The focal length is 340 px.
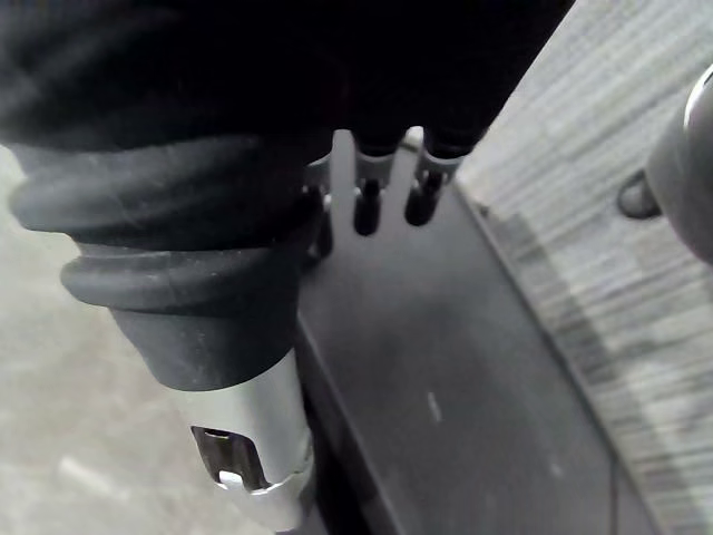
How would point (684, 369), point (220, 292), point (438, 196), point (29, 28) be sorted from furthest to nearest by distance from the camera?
1. point (684, 369)
2. point (438, 196)
3. point (220, 292)
4. point (29, 28)

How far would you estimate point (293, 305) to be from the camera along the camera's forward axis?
6.7cm

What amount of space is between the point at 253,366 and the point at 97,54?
0.05 meters

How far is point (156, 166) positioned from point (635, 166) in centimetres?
61.8

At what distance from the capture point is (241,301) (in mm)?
57

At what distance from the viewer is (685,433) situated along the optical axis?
491 mm

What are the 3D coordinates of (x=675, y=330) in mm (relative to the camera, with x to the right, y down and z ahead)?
(467, 67, 475)

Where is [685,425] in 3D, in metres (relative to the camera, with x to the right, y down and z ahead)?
(0.500, 0.210, 0.489)

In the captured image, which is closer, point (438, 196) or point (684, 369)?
point (438, 196)

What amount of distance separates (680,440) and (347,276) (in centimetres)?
64.1

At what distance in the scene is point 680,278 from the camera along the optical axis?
1.515 feet

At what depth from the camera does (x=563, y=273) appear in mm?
549

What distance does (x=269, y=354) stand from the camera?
0.217 feet

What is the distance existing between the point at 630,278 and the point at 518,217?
180 millimetres

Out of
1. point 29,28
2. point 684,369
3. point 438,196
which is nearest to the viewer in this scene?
point 29,28

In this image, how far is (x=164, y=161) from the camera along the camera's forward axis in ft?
0.14

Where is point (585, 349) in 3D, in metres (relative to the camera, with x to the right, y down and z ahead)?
(0.389, 0.109, 0.552)

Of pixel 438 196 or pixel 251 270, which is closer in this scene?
pixel 251 270

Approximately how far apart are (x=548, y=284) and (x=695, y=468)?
0.34 metres

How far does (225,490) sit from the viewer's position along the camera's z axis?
79mm

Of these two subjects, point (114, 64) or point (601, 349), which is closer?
point (114, 64)

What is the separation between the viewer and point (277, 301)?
6.2 cm
